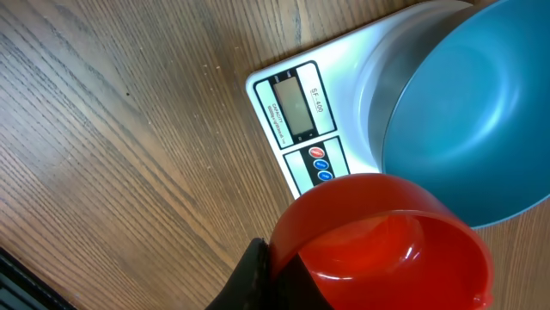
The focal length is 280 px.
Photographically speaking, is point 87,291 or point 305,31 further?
point 87,291

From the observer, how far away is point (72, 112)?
238 millimetres

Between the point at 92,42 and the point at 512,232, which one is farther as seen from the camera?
the point at 512,232

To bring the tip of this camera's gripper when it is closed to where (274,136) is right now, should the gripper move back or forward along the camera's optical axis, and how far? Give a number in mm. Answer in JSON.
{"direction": "forward", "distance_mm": 163}

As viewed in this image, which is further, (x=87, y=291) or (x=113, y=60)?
(x=87, y=291)

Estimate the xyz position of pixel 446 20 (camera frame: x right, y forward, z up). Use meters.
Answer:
(0.106, 0.172, 0.084)

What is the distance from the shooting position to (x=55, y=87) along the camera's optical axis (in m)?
0.23

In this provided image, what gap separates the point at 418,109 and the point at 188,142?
0.21 m

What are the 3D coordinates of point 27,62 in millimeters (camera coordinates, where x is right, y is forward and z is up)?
(-195, 216, 73)

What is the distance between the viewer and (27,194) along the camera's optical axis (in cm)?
26.6

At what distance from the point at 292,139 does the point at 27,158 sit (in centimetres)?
24.1

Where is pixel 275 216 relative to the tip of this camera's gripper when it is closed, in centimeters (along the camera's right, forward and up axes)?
(0.0, 22.5, -3.6)

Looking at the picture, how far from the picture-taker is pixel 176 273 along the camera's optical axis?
0.34m

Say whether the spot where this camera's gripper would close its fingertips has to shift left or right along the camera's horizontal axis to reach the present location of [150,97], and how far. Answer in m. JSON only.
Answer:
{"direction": "left", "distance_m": 0.108}

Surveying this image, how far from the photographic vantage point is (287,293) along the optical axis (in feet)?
0.20

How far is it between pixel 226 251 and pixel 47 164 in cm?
20.2

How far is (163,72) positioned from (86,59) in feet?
0.19

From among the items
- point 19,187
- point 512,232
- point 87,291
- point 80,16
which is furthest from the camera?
point 512,232

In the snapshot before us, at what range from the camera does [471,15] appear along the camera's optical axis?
0.482 ft

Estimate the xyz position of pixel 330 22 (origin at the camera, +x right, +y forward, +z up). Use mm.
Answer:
(46, 234, 111)

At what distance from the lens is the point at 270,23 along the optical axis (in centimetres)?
22.8

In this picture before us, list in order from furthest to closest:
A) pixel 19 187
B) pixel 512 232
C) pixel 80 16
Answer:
pixel 512 232 > pixel 19 187 > pixel 80 16

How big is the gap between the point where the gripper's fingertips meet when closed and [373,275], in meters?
0.05

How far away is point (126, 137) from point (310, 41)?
0.608 feet

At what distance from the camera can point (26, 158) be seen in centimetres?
25.0

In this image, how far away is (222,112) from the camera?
10.10 inches

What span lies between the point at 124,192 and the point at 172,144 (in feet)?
0.24
